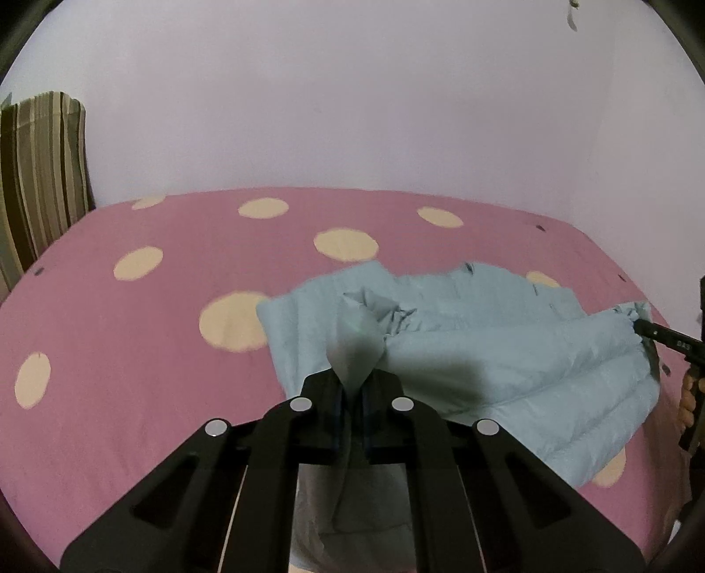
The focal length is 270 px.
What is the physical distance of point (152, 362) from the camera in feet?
0.783

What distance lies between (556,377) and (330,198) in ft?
1.968

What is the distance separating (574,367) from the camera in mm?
203

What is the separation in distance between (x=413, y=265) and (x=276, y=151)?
1.561 feet

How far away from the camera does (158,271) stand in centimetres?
36.4

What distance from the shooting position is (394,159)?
2.230 feet

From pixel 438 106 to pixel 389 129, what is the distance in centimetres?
16.1

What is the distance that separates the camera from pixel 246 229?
0.489 metres

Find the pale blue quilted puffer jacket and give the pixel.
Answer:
[507,353]

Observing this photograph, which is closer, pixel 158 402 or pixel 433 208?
pixel 158 402

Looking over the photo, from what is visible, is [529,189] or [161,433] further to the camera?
[529,189]

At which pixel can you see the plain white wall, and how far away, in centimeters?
[353,110], 58.8 centimeters

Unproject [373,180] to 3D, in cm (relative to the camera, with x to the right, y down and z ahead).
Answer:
(5.4, -30.0, 70.9)

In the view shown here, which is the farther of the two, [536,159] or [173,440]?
[536,159]

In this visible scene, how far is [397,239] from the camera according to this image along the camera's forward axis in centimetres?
51.6

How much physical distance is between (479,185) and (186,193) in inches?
34.80

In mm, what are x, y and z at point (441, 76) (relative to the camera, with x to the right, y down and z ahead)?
(235, -569, 536)

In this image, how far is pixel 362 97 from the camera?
567 mm

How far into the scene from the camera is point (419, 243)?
1.680ft
